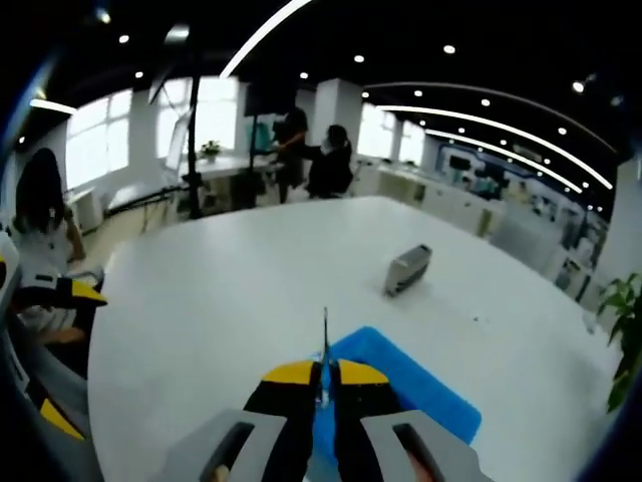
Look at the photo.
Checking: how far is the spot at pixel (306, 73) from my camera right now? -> Estimated at 281 centimeters.
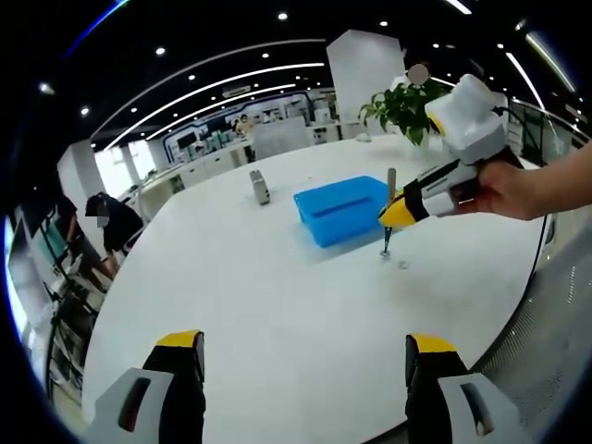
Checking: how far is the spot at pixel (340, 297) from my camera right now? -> Estimated at 23 centimeters.
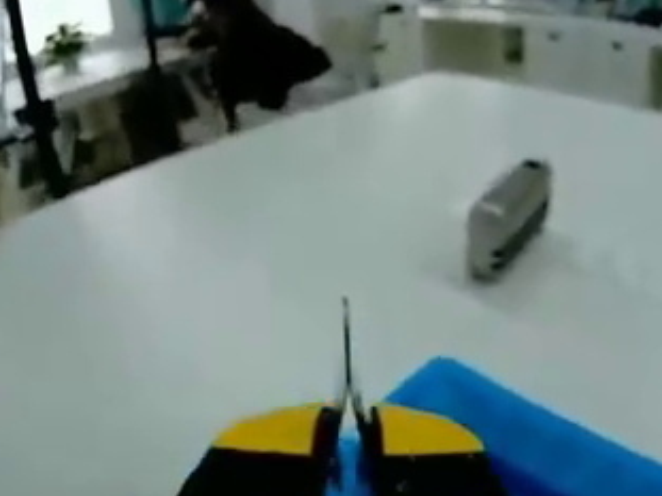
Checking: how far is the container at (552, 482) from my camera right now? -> Estimated at 20 centimeters.
